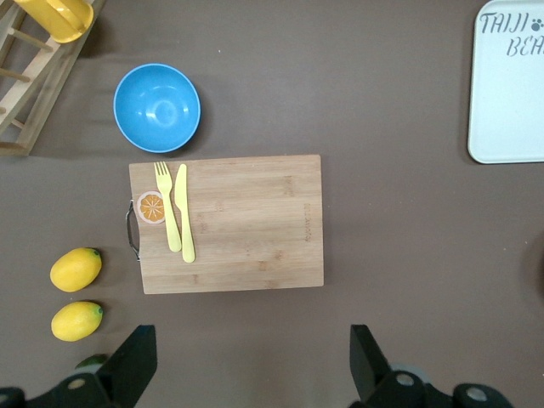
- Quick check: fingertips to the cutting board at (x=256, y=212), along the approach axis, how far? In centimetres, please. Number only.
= 41.6
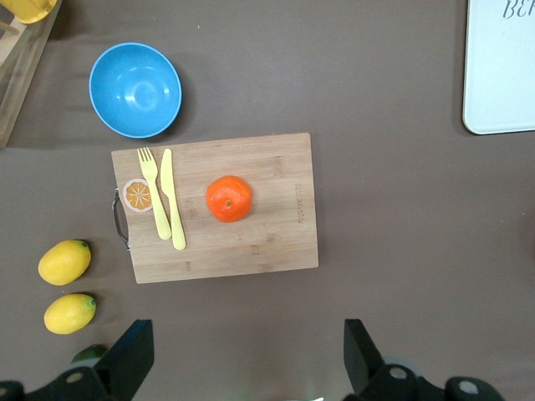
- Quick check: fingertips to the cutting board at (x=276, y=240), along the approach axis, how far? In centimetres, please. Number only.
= 40.3
